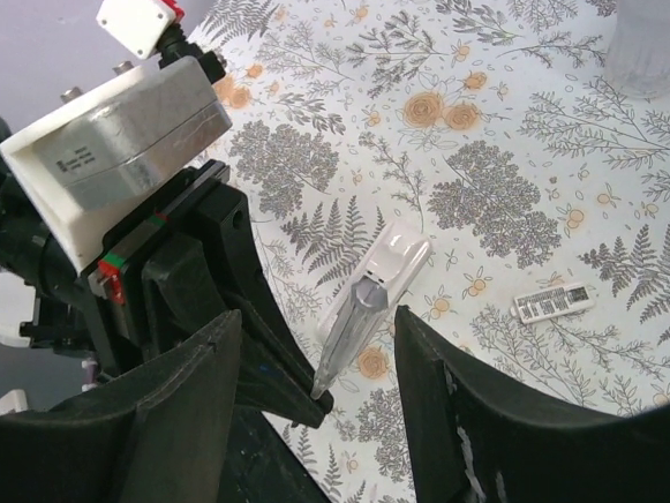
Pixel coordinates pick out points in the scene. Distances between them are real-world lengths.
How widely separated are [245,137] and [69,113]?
0.448 metres

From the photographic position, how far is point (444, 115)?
44.8 cm

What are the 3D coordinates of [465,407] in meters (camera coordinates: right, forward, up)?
(0.022, 0.077, -0.027)

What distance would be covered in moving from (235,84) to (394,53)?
20.9cm

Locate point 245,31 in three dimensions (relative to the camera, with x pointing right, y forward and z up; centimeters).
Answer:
(-11.9, 59.6, 28.9)

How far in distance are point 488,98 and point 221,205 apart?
34.4 cm

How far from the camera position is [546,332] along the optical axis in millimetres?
363

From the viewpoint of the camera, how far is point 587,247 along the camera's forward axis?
1.207ft

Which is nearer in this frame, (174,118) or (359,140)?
(174,118)

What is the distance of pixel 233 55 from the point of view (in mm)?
592

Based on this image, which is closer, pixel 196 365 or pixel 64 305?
pixel 196 365

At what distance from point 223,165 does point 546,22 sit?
0.382 metres

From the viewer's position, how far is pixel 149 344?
18.4 centimetres

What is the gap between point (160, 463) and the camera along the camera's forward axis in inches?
2.96

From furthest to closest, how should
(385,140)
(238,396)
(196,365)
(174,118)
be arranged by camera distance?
(385,140)
(238,396)
(174,118)
(196,365)

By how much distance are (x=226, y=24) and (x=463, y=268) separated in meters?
0.465

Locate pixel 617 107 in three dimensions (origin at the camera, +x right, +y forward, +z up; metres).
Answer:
(0.237, 0.386, 0.120)

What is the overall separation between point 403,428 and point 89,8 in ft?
2.008

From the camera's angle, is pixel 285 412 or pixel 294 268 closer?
pixel 285 412

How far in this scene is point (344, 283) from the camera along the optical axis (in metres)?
0.446

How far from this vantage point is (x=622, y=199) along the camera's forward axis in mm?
367

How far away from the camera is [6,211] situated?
7.31 inches

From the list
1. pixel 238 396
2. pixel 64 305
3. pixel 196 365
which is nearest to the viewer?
pixel 196 365
